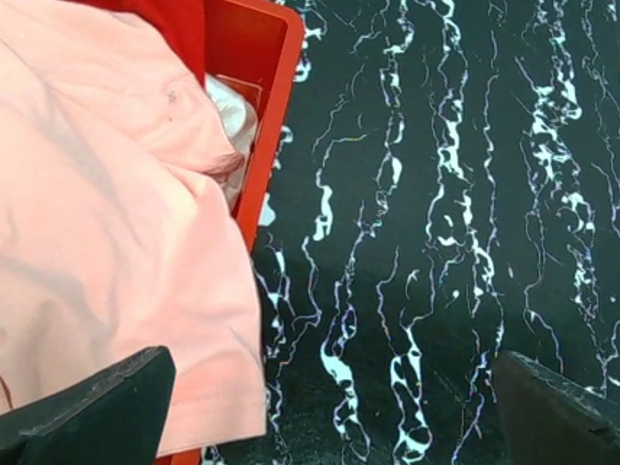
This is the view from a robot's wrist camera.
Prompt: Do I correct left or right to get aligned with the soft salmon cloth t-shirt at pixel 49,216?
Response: Left

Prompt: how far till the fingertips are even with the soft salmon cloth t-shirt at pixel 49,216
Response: 0.13 m

